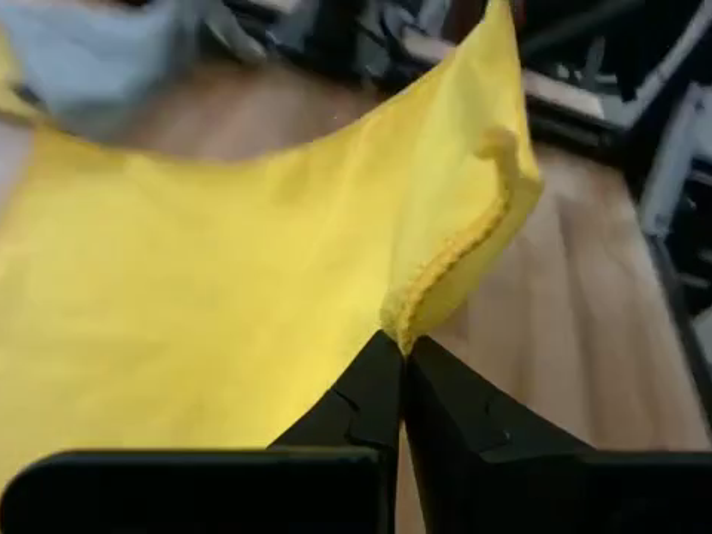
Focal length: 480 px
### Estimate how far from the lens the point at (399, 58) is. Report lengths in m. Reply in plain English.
The point at (399, 58) appears at a camera distance of 0.529m.

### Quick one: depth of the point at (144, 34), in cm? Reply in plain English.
The estimated depth of the point at (144, 34) from the camera is 43.3cm.

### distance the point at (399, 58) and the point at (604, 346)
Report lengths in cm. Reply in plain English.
A string stretched from the point at (399, 58) to the point at (604, 346) would measure 36.4cm.

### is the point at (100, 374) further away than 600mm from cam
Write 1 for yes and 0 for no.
0

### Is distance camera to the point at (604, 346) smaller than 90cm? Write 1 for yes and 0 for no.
1

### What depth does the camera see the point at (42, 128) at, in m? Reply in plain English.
The estimated depth of the point at (42, 128) from the camera is 0.366m.

